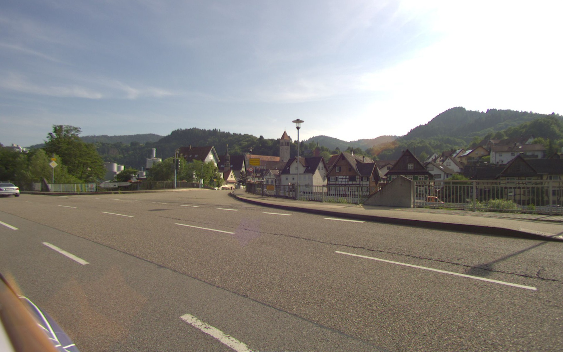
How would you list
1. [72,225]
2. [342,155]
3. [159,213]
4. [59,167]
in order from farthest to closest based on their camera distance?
[342,155] → [59,167] → [159,213] → [72,225]

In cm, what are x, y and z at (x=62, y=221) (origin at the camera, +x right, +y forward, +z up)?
(-776, 1059, -163)

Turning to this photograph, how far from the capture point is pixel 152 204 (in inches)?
671

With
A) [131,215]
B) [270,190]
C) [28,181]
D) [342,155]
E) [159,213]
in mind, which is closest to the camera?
[131,215]

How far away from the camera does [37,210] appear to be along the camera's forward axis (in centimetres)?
1476

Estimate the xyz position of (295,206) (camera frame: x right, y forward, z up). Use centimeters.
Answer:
(84, 1361, -144)

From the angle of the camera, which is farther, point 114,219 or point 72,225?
point 114,219

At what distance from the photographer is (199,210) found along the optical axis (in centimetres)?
1400

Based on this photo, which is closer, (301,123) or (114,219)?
(114,219)

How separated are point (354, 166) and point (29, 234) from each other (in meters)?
73.4

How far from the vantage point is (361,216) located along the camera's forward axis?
1015 cm

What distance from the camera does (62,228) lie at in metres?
8.92

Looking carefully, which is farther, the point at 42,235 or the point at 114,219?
the point at 114,219

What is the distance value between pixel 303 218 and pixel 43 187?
35.1 m

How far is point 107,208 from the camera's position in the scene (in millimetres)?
15243

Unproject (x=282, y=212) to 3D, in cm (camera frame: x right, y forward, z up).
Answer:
(25, 1297, -160)

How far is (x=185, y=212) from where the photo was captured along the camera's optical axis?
43.3 feet

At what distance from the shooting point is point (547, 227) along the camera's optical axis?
7966mm

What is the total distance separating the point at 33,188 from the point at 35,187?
715 mm

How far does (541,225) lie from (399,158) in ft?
212

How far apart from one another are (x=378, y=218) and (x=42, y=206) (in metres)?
18.2

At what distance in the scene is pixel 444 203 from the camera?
39.7 ft

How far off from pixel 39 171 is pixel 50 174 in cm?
122
